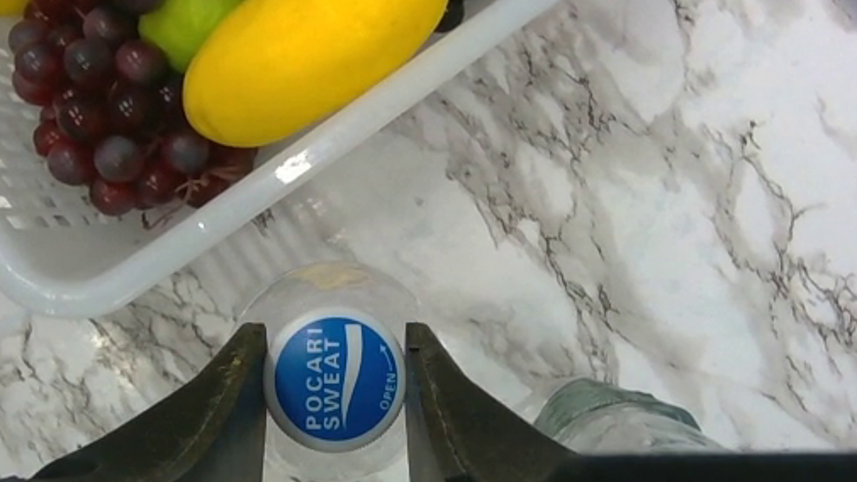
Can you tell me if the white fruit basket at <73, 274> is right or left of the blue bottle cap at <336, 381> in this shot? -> left
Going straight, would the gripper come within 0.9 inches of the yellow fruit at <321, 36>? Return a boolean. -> True
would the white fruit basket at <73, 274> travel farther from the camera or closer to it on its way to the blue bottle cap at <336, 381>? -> closer
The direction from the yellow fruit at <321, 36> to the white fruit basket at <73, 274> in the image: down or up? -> down
